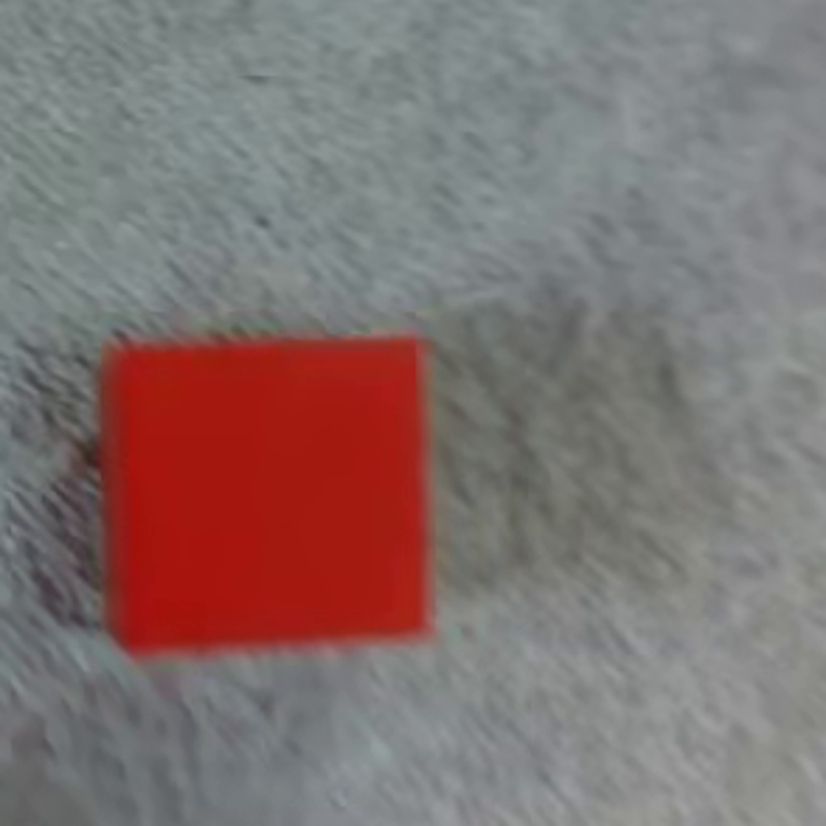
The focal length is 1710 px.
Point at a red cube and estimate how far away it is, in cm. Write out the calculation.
Pixel: (268, 459)
Edge pixels: (108, 498), (425, 490)
Span in the image = √((425 − 108)² + (498 − 490)²) = 317 px
Physical span ≈ 3.7 cm
Distance from the camera = focal length × physical span / span in the image = 1710 × 3.7 / 317 = 20.0 cm
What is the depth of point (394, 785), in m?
0.24
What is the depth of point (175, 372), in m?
0.20
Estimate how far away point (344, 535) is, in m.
0.20
